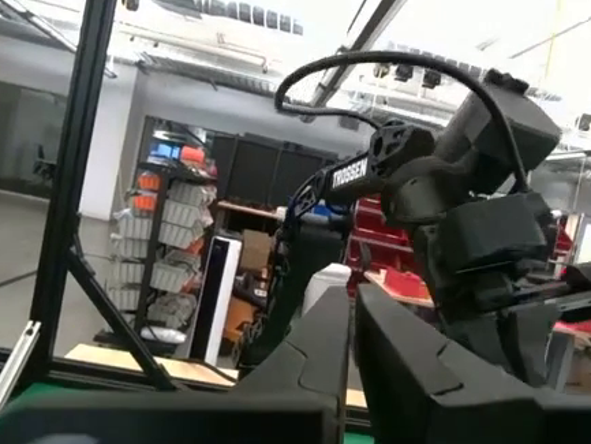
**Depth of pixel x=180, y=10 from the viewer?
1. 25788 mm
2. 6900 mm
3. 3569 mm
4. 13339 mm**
3

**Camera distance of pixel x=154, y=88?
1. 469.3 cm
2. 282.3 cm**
1

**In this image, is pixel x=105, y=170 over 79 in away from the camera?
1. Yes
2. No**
1

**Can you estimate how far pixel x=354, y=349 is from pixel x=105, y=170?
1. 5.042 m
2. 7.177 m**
1

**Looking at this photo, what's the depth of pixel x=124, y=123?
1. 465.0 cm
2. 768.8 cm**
1

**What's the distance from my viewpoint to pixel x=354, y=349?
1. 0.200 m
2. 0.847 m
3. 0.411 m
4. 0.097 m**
4

